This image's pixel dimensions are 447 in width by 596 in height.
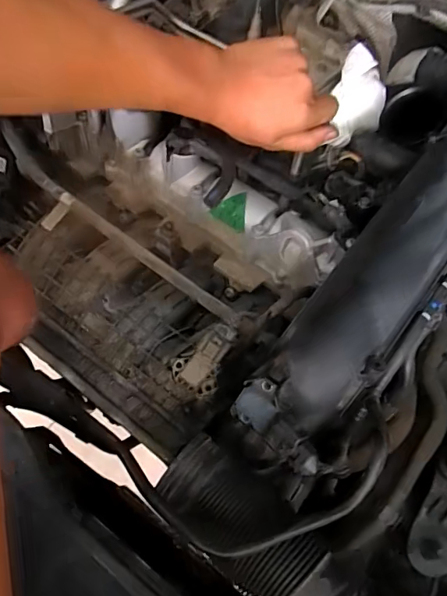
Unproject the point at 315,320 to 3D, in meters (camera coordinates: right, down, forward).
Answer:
(0.076, 0.019, 0.378)

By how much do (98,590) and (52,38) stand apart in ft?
1.209

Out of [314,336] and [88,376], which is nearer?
[314,336]

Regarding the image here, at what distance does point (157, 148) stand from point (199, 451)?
13.26 inches

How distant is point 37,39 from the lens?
0.944 feet

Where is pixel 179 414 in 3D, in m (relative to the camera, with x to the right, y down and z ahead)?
(-0.044, 0.116, 0.451)

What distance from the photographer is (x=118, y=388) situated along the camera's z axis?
0.468m

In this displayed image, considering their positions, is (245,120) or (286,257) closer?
(245,120)

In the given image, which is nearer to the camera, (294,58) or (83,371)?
(294,58)

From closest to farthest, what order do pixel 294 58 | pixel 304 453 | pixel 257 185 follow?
pixel 304 453, pixel 294 58, pixel 257 185

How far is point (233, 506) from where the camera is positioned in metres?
0.358

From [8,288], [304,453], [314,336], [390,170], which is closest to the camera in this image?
[8,288]

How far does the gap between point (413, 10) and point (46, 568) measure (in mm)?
680

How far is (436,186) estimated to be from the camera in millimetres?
387

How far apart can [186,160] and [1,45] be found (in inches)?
9.64

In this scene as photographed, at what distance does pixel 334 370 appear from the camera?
0.353 meters

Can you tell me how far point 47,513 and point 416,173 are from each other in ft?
1.354

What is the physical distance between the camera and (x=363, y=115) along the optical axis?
0.517 meters

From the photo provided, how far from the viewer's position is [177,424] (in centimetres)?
44.8

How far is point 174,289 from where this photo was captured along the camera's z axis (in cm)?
49.7

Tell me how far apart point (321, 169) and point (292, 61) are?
119 millimetres

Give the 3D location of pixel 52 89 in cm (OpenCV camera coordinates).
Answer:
(-11.6, -14.1, 32.0)

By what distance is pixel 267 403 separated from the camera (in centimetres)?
35.0
